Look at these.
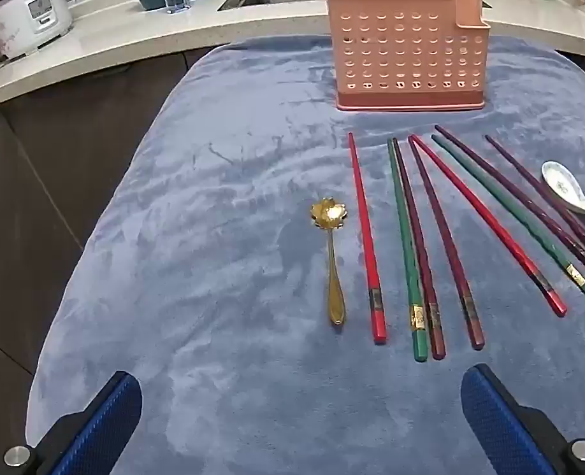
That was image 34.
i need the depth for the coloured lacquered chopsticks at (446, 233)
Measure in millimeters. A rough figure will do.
294
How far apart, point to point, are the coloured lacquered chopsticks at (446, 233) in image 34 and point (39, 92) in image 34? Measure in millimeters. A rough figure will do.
876
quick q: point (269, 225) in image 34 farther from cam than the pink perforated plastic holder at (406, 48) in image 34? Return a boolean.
false
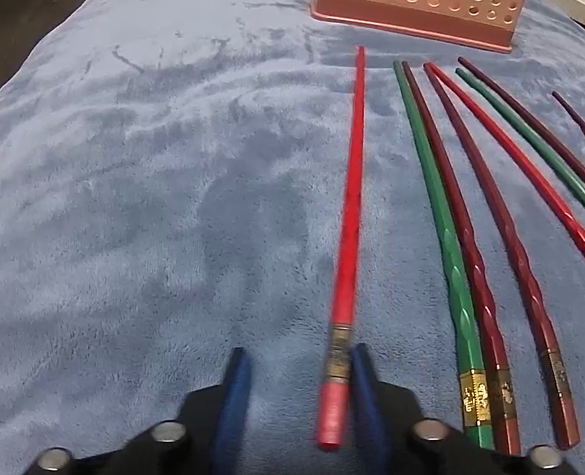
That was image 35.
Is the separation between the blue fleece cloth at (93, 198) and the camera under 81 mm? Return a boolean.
false
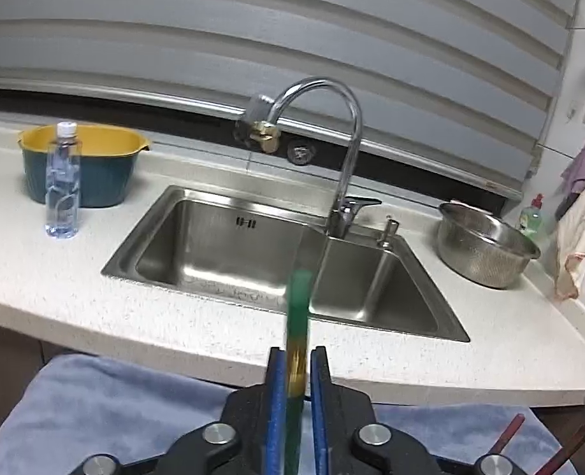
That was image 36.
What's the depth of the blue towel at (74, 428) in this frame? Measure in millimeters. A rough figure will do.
325
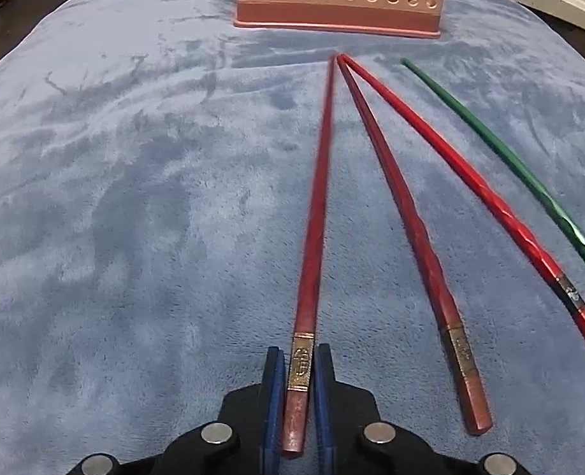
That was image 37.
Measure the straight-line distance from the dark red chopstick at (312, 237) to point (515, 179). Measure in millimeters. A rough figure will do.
123
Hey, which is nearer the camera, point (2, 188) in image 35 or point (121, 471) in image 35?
point (121, 471) in image 35
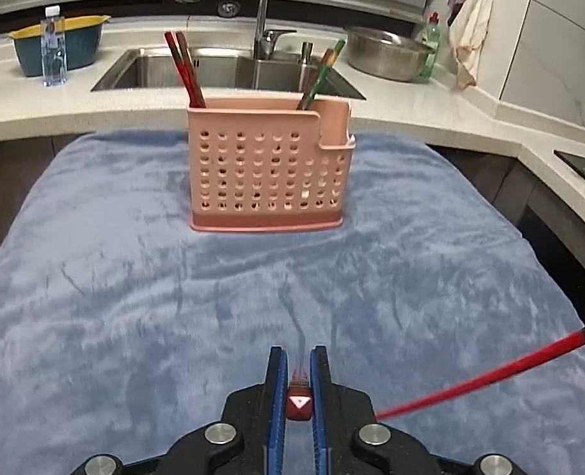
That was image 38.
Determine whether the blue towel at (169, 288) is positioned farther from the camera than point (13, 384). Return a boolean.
true
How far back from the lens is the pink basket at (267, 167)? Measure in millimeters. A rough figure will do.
415
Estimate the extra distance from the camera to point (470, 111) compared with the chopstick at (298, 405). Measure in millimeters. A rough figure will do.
810
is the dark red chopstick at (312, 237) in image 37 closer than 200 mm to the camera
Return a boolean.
true
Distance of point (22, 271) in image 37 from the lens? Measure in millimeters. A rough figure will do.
131
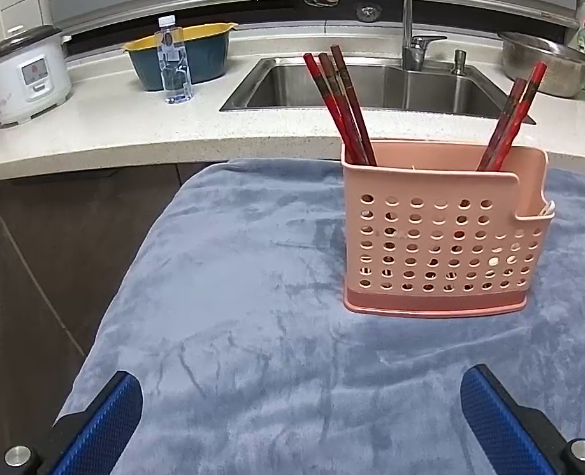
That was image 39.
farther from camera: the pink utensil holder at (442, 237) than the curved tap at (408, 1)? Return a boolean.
false
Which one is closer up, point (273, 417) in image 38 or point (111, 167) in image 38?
point (273, 417) in image 38
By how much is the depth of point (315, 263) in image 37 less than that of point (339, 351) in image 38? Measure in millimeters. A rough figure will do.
189
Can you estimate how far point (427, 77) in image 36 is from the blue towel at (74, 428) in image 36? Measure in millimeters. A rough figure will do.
1002
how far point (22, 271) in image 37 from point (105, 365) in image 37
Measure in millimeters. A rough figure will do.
57
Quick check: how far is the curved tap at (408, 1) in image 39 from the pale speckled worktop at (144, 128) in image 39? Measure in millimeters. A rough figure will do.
659
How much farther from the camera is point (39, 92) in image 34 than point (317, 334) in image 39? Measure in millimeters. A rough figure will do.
375
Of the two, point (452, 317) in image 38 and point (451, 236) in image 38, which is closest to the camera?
point (452, 317) in image 38
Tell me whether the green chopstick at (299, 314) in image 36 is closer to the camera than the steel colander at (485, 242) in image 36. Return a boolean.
true
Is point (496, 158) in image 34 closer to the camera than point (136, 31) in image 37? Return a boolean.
false
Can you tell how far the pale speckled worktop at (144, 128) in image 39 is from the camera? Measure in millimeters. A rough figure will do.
637
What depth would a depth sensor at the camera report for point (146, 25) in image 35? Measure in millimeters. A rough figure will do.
263
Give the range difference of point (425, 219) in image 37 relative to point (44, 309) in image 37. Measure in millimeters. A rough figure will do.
40
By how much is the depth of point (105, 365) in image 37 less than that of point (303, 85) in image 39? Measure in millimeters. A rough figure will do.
867
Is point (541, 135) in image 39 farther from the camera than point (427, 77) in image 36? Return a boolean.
false
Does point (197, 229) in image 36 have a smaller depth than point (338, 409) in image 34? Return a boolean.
false
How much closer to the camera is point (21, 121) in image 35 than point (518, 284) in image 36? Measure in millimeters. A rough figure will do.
687
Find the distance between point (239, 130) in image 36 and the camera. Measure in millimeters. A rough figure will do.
685
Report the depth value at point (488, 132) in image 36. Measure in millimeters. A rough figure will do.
954
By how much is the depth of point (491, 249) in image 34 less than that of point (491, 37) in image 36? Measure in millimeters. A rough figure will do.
569
